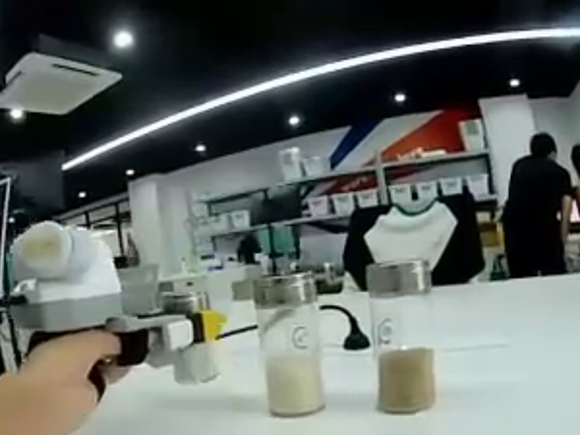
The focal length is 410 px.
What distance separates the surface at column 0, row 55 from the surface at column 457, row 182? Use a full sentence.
The 3D distance between the surface at column 0, row 55 and the surface at column 457, row 182 comes to 4.82 m.

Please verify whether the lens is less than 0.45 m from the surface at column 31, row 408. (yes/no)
yes

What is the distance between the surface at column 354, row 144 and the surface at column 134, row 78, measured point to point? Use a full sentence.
The distance from the surface at column 354, row 144 to the surface at column 134, row 78 is 2.99 m.

